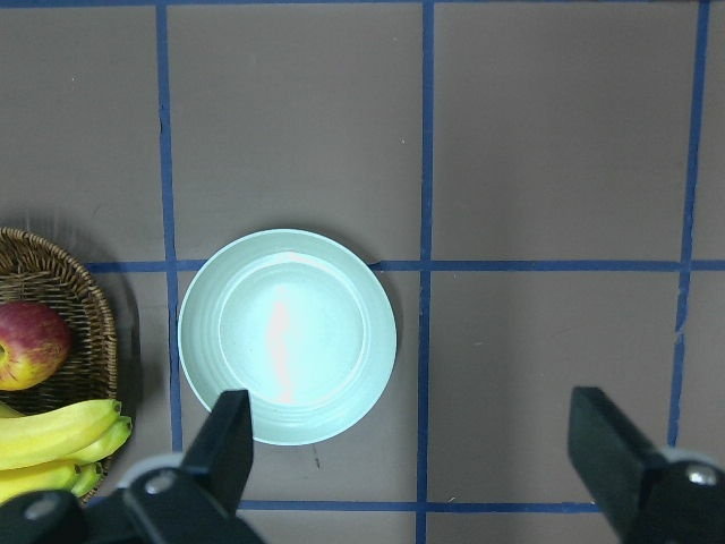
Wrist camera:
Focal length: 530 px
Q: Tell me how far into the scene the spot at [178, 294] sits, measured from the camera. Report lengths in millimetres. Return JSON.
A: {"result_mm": 503}
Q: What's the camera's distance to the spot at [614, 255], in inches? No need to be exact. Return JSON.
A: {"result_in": 19}
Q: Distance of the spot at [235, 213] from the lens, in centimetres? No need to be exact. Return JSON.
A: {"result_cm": 49}
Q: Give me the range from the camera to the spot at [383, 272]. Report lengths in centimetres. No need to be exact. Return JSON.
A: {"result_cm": 50}
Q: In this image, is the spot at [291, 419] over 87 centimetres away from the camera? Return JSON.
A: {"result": false}
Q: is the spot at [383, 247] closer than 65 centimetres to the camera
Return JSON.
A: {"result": true}
